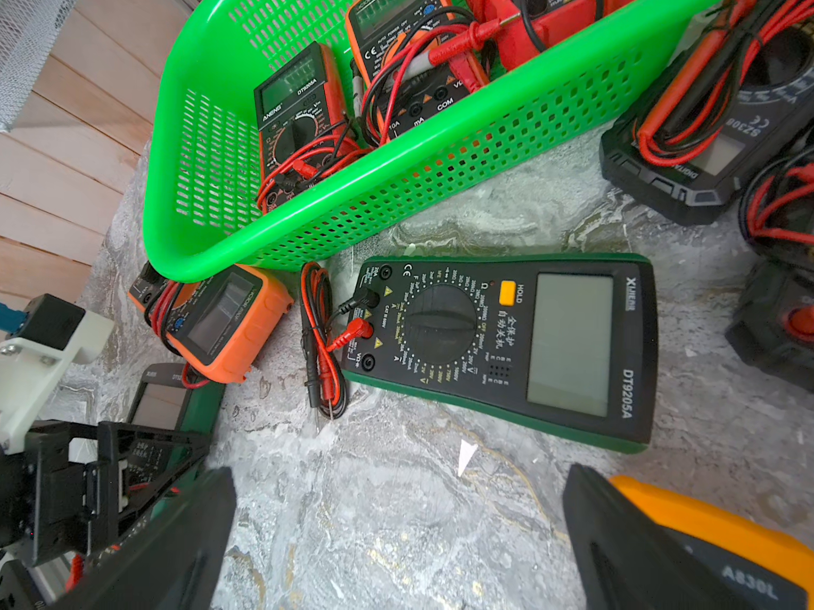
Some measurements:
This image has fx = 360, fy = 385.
Prompt: Between the yellow clamp meter and the green-edged multimeter, which would min() with key set to pixel x return, the yellow clamp meter or the green-edged multimeter?
A) the green-edged multimeter B) the yellow clamp meter
Response: A

Prompt: Which border of the frame, right or left, lies nearest the yellow clamp meter?
A) right B) left
Response: A

Prompt: If the yellow clamp meter were picked up and set down right beside the green-edged multimeter, would it have moved mostly away from the camera or toward the camera?
A) toward the camera B) away from the camera
Response: B

Prompt: If the gripper visits the green-edged multimeter and then comes home, is the homeward part of the trip rightward as seen from the wrist camera?
A) no B) yes
Response: A

